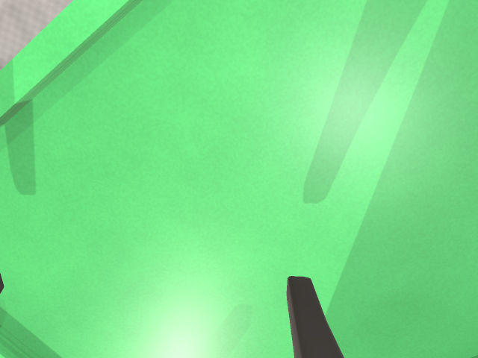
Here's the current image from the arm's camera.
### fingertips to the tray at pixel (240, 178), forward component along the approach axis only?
The approach depth from the fingertips to the tray at pixel (240, 178) is about 0.015 m.

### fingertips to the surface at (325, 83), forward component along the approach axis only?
The approach depth from the fingertips to the surface at (325, 83) is about 0.014 m.

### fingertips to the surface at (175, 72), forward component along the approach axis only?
The approach depth from the fingertips to the surface at (175, 72) is about 0.014 m.

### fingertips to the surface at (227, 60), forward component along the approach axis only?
The approach depth from the fingertips to the surface at (227, 60) is about 0.014 m.

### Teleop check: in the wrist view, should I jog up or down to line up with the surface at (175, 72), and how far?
To line the gripper up with the surface at (175, 72) in its own frame, it must move 0.051 m up.

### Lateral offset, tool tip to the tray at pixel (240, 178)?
The lateral offset of the tray at pixel (240, 178) from the gripper fingertips is 0.025 m to the right.

